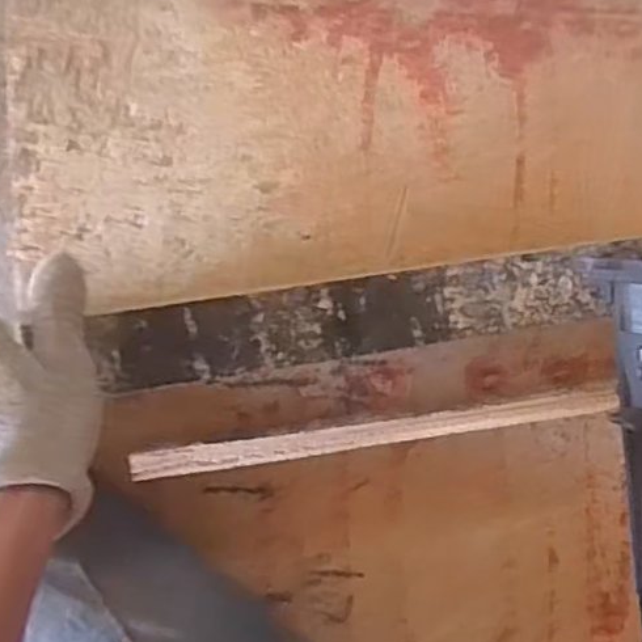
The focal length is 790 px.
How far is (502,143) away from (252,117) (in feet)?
0.543

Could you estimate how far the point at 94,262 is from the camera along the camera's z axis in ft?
1.758

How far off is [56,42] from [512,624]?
0.489 meters

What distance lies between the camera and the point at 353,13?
52.6 centimetres

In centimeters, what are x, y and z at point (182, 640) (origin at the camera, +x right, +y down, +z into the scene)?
(-7.4, 18.0, 45.4)

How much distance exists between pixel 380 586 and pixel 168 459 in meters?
0.173

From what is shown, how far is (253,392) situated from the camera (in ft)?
1.765

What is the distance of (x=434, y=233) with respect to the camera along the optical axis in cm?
53.0

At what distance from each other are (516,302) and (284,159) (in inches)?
7.06

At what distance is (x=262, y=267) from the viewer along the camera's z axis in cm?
53.5

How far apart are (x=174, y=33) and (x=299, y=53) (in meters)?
0.078

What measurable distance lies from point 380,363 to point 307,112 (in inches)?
6.76

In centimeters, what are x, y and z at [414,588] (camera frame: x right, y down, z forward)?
(6.7, 18.8, 54.3)

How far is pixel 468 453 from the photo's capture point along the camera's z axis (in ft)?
1.754

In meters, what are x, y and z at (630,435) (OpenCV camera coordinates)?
(0.184, 0.068, 0.442)

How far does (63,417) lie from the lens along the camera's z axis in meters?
0.406

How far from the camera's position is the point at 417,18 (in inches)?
20.67

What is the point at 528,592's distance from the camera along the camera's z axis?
54.0 cm
